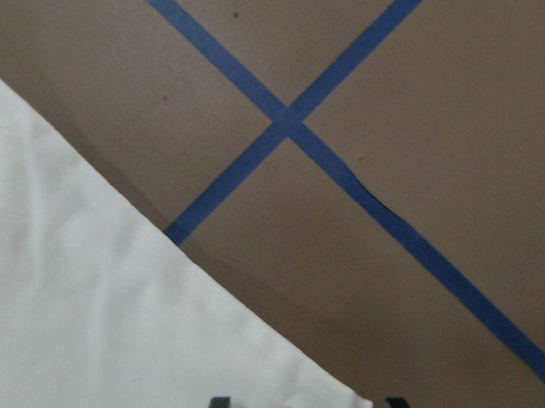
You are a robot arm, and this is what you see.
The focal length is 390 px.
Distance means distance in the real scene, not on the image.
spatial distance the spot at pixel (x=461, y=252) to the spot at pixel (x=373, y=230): 42 mm.
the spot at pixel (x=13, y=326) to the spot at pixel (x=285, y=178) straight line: 142 mm.
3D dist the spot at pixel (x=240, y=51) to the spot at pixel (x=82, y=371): 167 mm.
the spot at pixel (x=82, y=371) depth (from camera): 177 mm.
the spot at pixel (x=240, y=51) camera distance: 195 mm.
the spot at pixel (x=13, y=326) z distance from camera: 179 mm.
